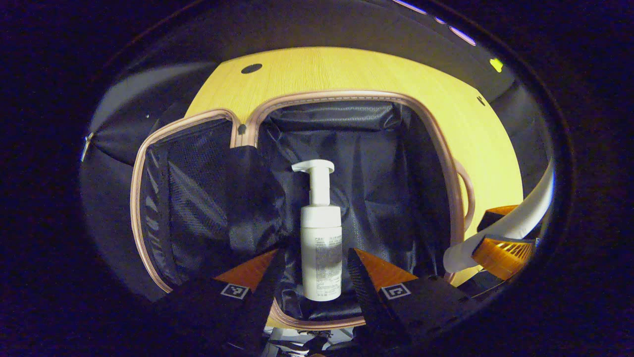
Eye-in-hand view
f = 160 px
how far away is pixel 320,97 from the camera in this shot 0.160 metres
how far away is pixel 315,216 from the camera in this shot 0.151 metres
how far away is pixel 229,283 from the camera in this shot 0.063 metres
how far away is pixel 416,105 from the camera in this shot 0.141 metres
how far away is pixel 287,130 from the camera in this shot 0.204 metres
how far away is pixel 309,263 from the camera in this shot 0.143 metres
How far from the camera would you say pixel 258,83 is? 0.261 metres
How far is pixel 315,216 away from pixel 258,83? 0.325 metres
